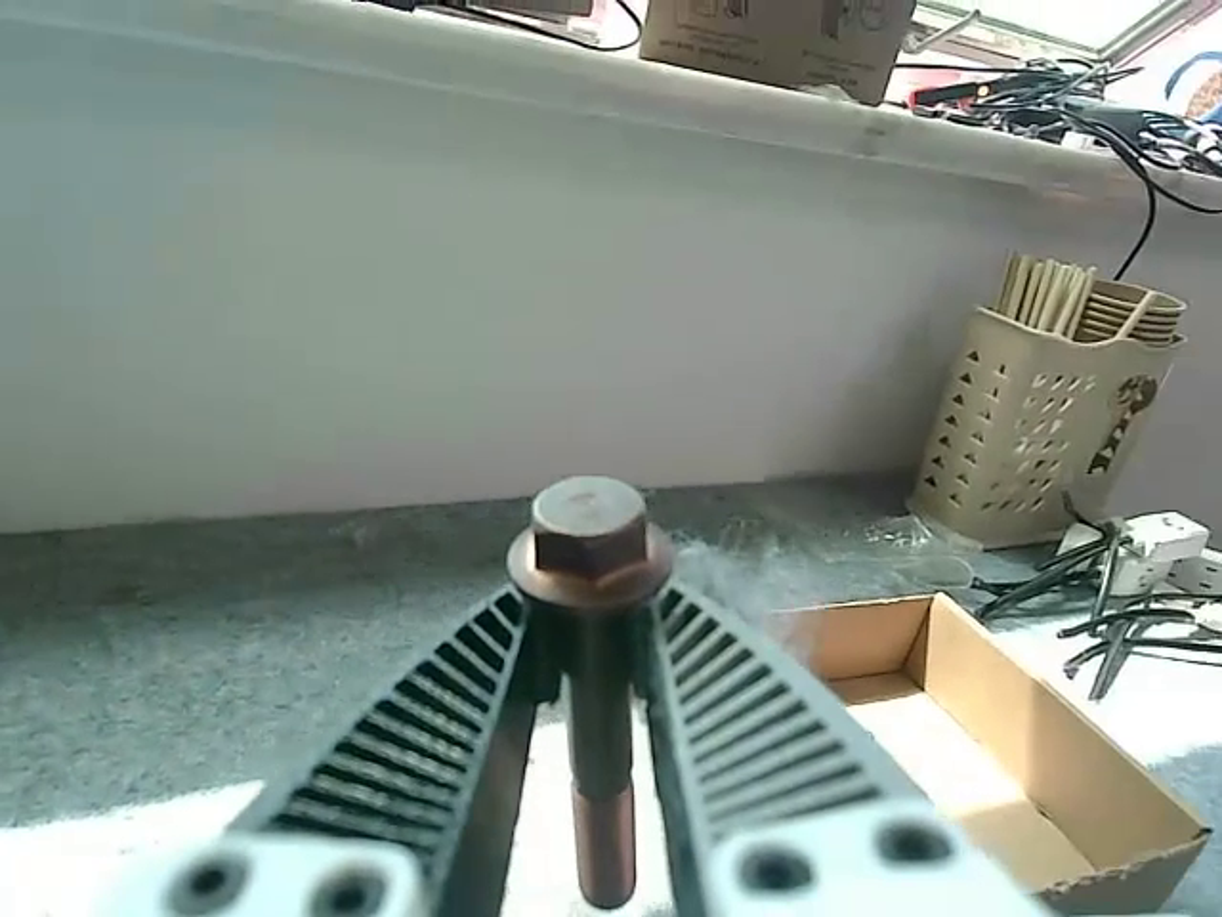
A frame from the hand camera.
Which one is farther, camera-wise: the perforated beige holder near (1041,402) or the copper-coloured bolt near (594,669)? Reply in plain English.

It would be the perforated beige holder.

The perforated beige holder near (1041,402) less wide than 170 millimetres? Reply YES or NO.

YES

